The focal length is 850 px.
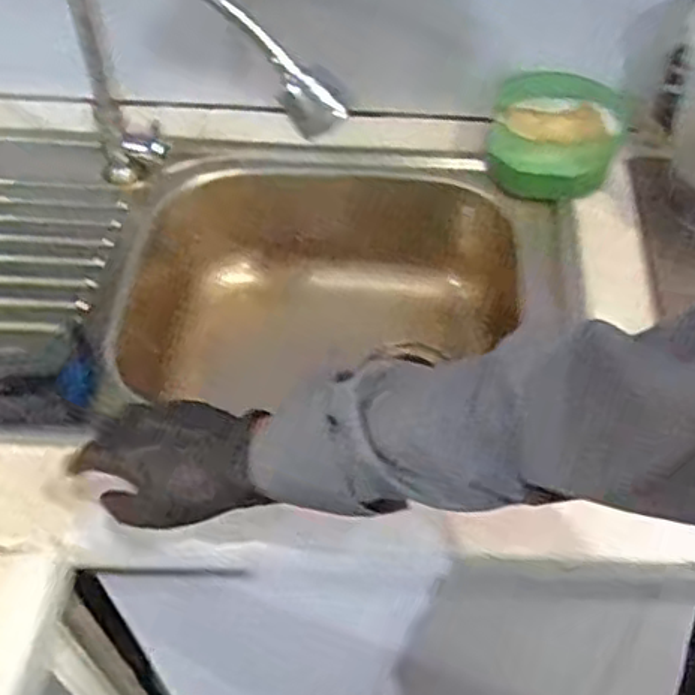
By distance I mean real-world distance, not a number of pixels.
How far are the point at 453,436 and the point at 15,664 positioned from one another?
40.9 cm

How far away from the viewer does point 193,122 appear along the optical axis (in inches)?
40.76

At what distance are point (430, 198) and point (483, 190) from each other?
0.07 meters

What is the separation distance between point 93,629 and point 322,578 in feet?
1.18

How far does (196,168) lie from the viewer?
1.01 m

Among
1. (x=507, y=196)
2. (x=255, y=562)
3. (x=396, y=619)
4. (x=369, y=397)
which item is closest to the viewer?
(x=369, y=397)

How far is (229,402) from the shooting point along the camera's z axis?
112.7cm

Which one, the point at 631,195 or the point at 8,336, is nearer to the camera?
the point at 8,336

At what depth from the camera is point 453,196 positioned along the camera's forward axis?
975 mm

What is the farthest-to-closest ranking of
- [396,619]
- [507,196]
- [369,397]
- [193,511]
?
[507,196]
[396,619]
[193,511]
[369,397]

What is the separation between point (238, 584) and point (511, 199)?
0.50 m

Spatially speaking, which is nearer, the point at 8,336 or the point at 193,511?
the point at 193,511

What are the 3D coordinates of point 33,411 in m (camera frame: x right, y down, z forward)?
(-0.269, 0.055, 0.781)

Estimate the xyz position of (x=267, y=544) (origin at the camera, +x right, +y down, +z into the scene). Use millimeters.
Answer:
(-61, 155, 685)

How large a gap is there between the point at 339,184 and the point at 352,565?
0.47 meters

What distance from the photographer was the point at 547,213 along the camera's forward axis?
93.9cm

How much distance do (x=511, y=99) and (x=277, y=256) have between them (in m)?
0.34

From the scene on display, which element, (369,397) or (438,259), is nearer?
(369,397)

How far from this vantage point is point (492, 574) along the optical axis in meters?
0.71

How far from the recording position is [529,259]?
2.817 ft

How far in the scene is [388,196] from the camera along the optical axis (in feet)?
3.27

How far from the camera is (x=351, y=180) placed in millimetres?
987

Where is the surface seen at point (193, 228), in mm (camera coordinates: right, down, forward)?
(-174, -139, 1011)
